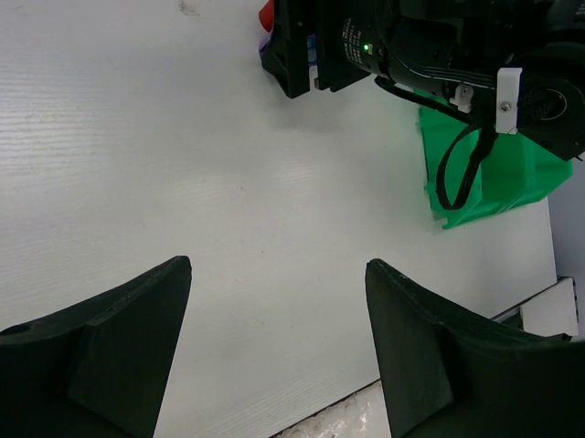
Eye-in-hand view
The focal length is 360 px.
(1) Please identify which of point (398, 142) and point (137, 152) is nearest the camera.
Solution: point (137, 152)
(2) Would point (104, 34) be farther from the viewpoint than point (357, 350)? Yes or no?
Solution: no
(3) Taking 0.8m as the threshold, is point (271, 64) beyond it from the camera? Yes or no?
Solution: no
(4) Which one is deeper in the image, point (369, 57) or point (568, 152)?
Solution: point (369, 57)
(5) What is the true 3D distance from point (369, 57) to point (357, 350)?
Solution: 0.323m
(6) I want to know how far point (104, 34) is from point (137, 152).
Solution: 0.102m
